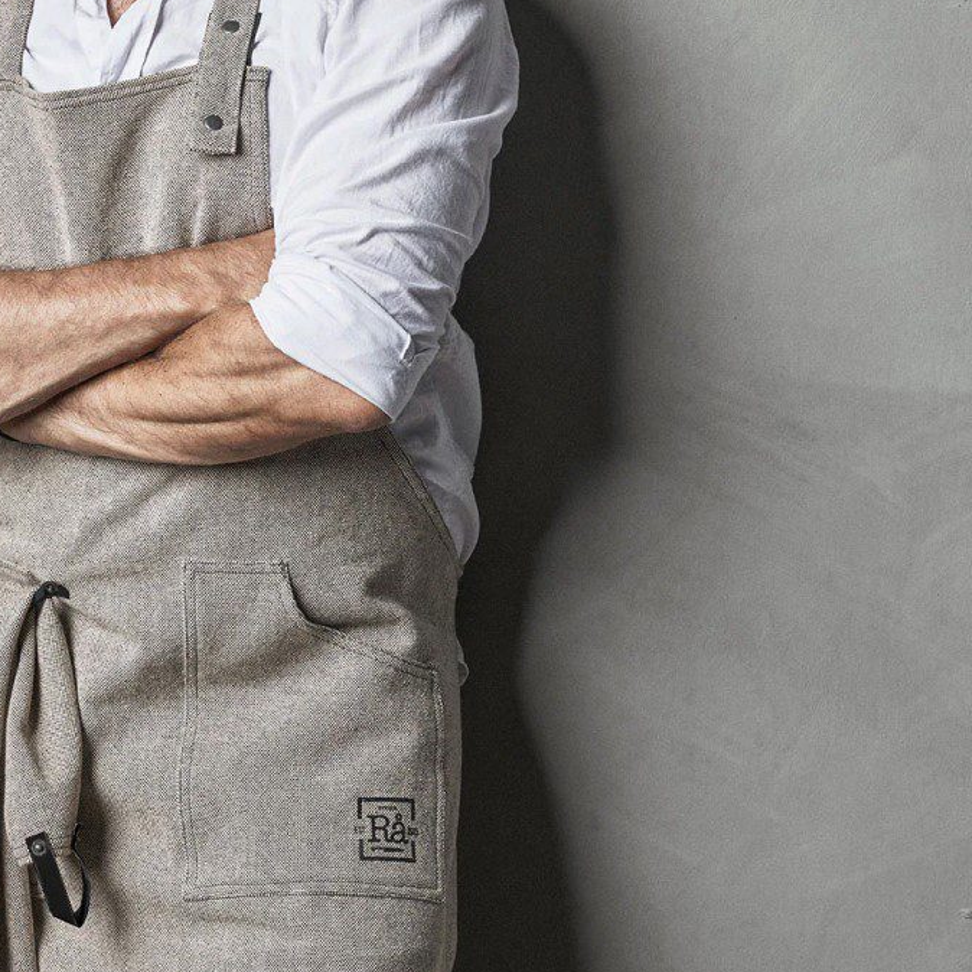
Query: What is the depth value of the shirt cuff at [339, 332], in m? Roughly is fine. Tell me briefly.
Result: Roughly 1.5 meters from the viewpoint.
